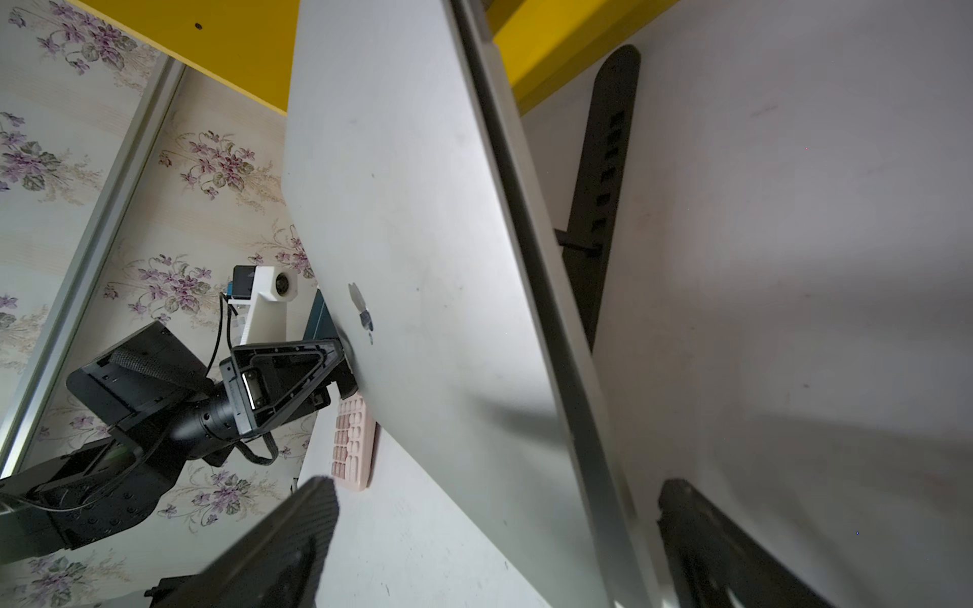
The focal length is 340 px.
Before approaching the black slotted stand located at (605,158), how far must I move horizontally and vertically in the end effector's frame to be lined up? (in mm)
62 right, then 70 up
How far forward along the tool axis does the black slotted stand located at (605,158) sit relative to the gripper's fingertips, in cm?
13.7
